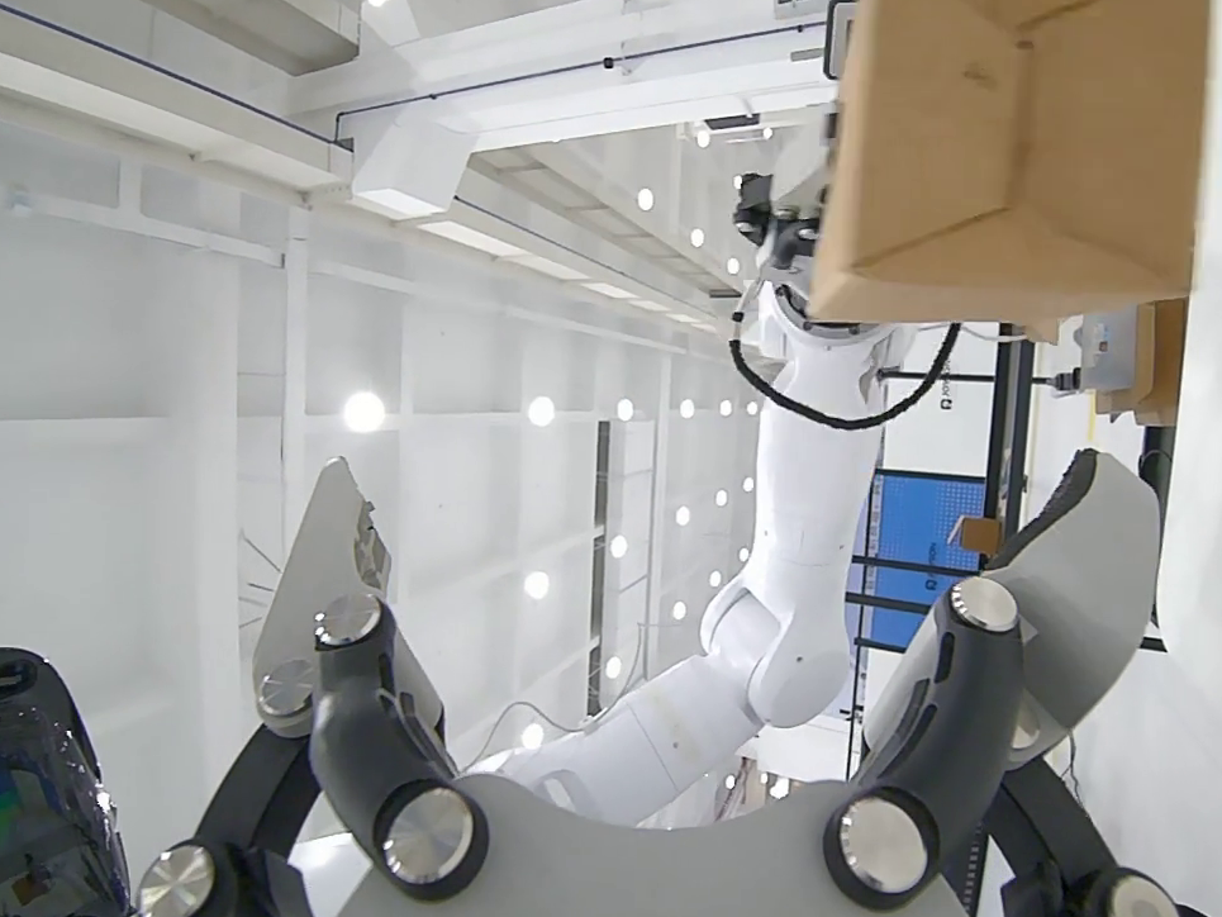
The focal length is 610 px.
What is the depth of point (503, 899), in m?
0.054
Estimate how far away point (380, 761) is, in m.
0.068
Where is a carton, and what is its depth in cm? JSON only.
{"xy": [1022, 131], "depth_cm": 14.6}
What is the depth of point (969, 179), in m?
0.147
